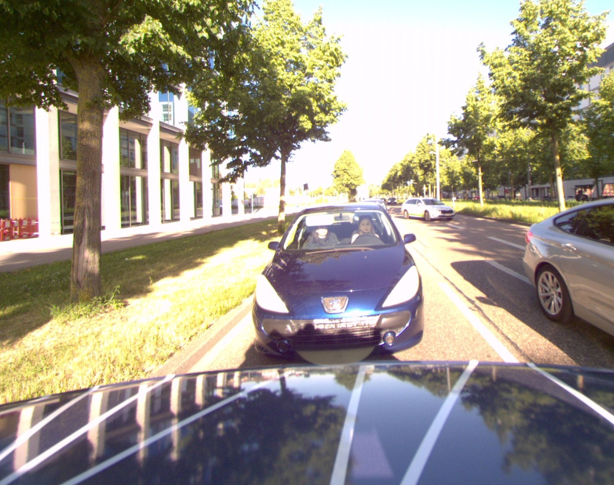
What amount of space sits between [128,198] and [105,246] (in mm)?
11623

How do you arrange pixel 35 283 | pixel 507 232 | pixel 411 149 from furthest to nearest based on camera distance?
pixel 411 149, pixel 507 232, pixel 35 283

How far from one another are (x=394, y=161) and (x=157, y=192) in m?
57.2

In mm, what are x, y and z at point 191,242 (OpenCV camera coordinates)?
(-4420, -84, 14114)

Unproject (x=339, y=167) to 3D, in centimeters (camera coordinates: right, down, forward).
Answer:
(560, -1222, 5139)

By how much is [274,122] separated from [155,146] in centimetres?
1522

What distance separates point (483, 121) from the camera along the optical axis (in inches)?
770

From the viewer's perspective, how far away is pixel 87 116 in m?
4.69

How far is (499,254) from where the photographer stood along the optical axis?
816cm

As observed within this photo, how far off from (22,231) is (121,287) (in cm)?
1424

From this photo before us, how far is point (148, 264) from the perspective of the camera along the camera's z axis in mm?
9649

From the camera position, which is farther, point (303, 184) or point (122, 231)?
point (303, 184)

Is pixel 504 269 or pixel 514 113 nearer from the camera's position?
pixel 504 269

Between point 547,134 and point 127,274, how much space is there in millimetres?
15623

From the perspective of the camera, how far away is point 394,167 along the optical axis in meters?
69.6

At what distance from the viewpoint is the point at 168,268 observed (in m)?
8.94

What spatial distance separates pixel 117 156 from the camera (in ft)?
67.8

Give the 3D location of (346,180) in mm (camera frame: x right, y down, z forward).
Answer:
(5769, -8647, 43905)

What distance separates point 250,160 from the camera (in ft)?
53.5

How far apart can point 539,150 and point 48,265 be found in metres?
39.9

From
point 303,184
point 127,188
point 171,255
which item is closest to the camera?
point 171,255

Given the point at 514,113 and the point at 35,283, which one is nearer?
the point at 35,283

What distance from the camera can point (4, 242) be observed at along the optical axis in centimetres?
1715
